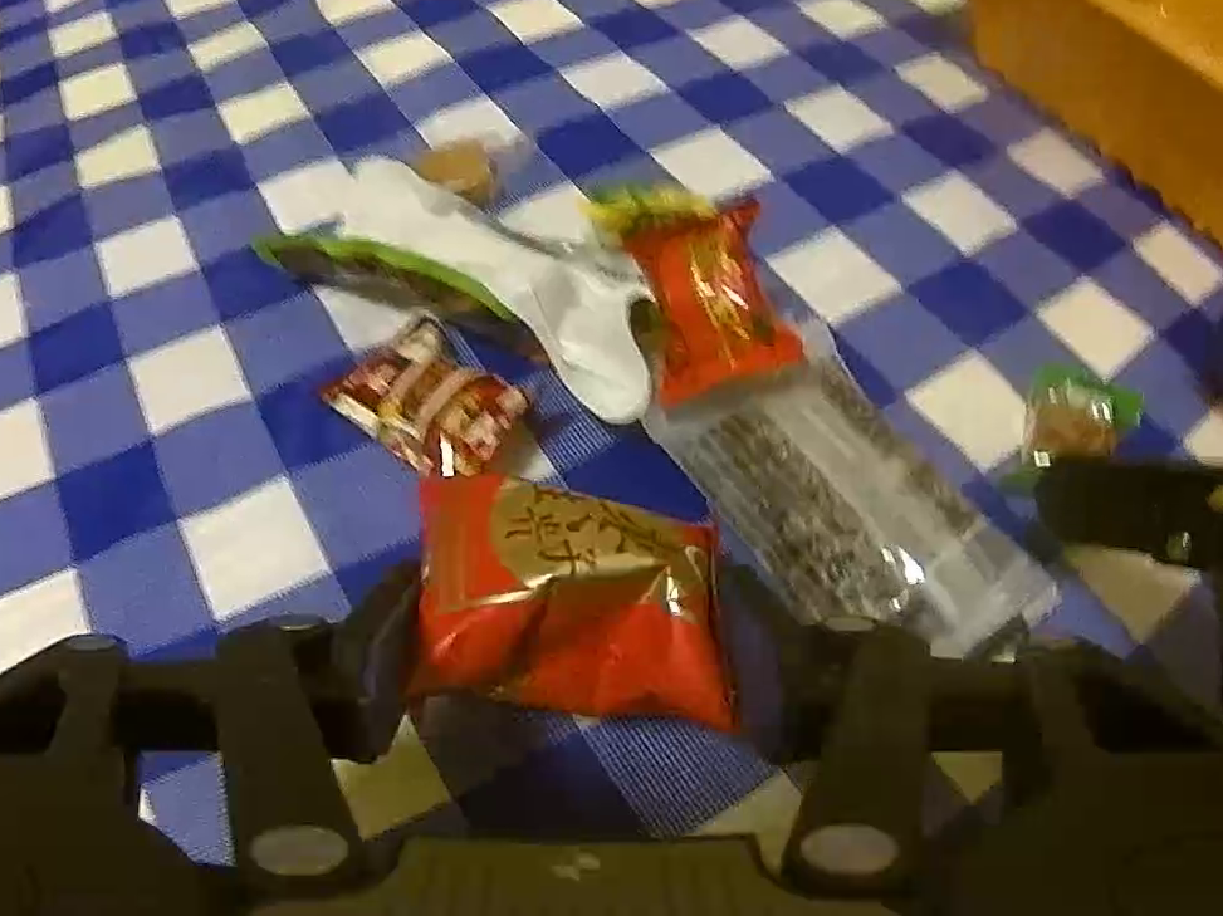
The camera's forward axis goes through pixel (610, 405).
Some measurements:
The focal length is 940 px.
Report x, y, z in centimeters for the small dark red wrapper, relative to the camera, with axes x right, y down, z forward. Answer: (-3.2, 1.3, 20.7)
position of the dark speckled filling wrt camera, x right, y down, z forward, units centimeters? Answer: (5.0, 3.1, 17.7)
